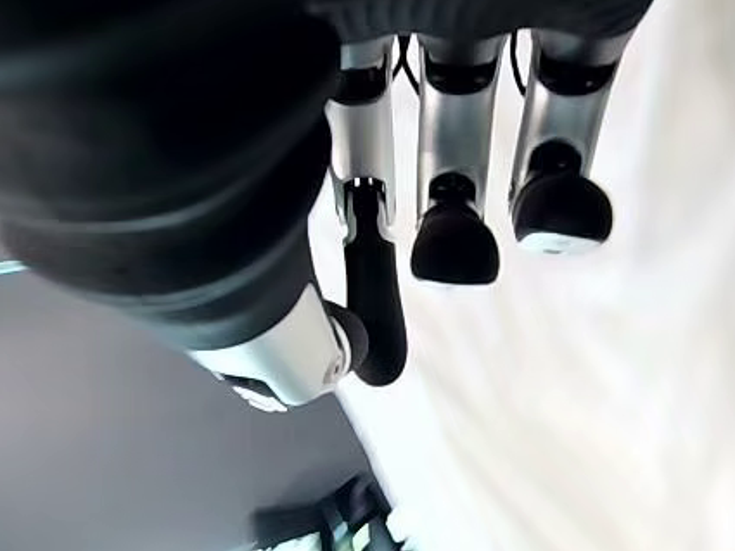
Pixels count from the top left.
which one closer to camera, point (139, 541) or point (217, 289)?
Point (217, 289)
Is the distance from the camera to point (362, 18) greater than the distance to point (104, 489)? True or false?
False
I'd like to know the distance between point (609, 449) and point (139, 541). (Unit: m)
1.494 m
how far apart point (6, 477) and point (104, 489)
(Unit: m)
0.224 m
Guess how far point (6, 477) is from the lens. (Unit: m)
1.358 m
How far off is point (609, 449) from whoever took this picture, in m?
0.315 m
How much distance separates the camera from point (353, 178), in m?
0.152 m
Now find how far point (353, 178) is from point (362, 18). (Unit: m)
0.078 m
